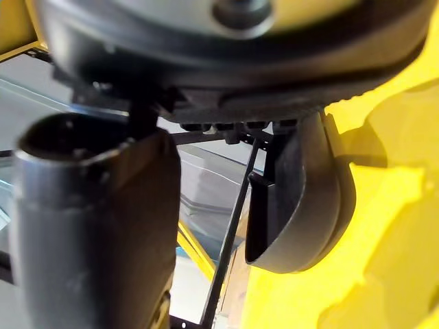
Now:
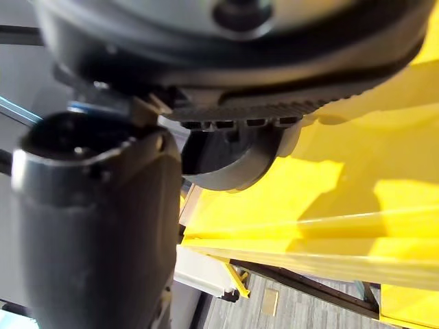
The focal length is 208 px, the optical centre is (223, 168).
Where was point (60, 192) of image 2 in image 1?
on the gripper
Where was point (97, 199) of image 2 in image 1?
on the gripper
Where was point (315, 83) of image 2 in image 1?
on the gripper
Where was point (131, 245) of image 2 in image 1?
on the gripper
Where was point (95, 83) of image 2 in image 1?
on the gripper
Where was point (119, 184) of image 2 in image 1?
on the gripper
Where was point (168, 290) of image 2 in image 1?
on the gripper
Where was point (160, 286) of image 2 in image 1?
on the gripper
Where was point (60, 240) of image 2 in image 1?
on the gripper
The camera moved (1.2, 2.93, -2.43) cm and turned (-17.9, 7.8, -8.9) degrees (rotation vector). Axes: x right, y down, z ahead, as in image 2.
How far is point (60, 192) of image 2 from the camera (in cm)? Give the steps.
Same point in image 1: it moves with the camera, so can't triangulate
Depth by eye: about 3.6 cm
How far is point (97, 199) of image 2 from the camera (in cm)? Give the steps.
Same point in image 1: it moves with the camera, so can't triangulate
Depth by eye: about 3.9 cm
